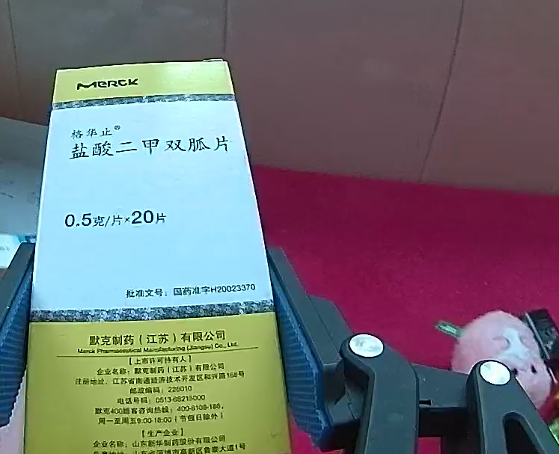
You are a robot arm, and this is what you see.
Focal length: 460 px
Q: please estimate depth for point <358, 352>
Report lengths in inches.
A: 3.4 inches
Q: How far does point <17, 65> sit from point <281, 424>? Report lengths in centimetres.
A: 40.2 centimetres
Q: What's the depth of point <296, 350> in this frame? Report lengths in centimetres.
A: 9.2 centimetres
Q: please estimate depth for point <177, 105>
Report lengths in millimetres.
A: 124 millimetres
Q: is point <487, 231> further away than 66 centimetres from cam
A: no
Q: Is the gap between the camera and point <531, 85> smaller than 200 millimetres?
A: no
